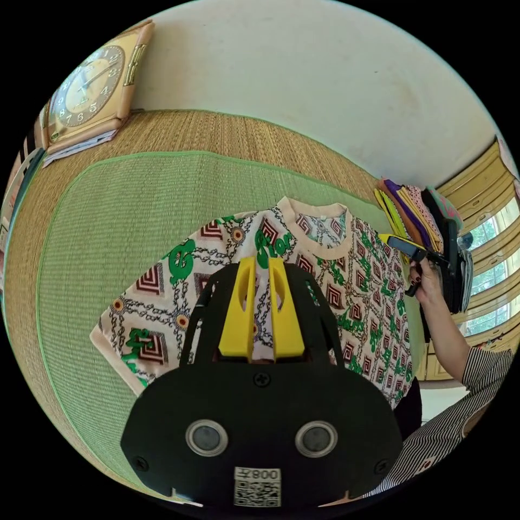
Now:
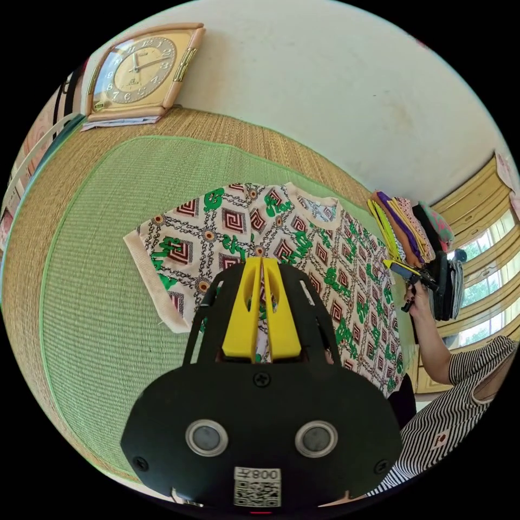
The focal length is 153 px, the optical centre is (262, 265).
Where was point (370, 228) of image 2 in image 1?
[380, 226]
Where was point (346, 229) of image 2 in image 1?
[359, 246]
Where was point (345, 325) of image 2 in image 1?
[355, 363]
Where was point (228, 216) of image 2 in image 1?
[205, 279]
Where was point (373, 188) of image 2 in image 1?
[379, 174]
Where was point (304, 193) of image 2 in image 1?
[305, 206]
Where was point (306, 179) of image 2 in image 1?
[306, 180]
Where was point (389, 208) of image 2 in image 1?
[398, 199]
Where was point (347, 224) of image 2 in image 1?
[359, 237]
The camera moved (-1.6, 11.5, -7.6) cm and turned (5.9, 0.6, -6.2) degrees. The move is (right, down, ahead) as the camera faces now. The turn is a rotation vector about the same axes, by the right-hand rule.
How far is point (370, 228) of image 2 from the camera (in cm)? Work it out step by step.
Same point in image 1: (380, 226)
Lens distortion: too large to triangulate
Depth ≈ 55.1 cm
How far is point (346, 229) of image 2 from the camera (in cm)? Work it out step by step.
Same point in image 1: (359, 246)
Lens distortion: too large to triangulate
Depth ≈ 42.8 cm
